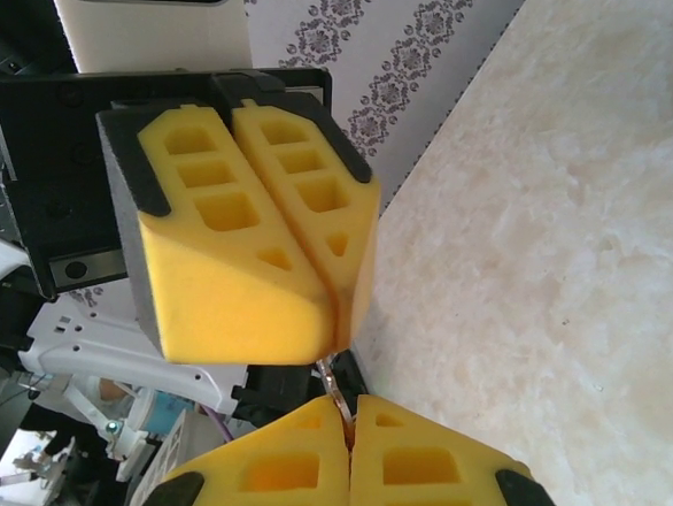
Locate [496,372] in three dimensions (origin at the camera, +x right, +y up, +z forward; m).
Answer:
(0.136, -0.101, 0.380)

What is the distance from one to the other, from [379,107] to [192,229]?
2.191 ft

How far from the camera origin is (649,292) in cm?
30.1

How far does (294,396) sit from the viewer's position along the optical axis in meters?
0.443

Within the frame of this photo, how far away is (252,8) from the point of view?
616mm

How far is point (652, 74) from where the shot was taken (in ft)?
1.236

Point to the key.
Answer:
(333, 389)

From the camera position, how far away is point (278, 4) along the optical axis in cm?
62.0

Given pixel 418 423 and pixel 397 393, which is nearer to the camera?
pixel 418 423

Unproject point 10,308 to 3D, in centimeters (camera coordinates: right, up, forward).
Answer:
(-28.7, -4.9, 39.8)

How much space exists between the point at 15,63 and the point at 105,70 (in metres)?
0.072

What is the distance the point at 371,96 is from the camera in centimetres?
69.6

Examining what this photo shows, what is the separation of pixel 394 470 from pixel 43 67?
0.184 meters

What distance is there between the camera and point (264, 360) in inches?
3.45

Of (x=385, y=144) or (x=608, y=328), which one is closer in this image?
(x=608, y=328)

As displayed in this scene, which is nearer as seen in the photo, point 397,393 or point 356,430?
point 356,430

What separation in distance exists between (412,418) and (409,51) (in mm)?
695

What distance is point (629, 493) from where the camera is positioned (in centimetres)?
25.9
